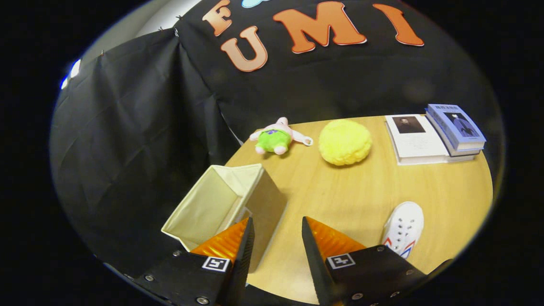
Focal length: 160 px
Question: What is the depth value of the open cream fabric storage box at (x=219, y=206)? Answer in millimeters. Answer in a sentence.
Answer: The open cream fabric storage box at (x=219, y=206) lies at roughly 436 millimeters from the camera.

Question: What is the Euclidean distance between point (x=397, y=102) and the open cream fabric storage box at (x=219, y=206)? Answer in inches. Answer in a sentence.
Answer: Point (x=397, y=102) and the open cream fabric storage box at (x=219, y=206) are 34.6 inches apart.

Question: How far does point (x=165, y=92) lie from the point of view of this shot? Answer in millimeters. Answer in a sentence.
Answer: The distance between the lens and point (x=165, y=92) is 843 millimeters.

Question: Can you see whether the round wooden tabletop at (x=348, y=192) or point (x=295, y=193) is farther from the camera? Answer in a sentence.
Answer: Looking at the round wooden tabletop at (x=348, y=192) and point (x=295, y=193), the one further back is point (x=295, y=193).

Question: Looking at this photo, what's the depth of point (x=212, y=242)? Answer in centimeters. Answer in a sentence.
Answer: The camera sees point (x=212, y=242) at a depth of 9.1 centimeters.

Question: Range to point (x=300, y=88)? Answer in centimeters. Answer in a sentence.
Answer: Looking through the camera, point (x=300, y=88) is about 77.5 centimeters away.

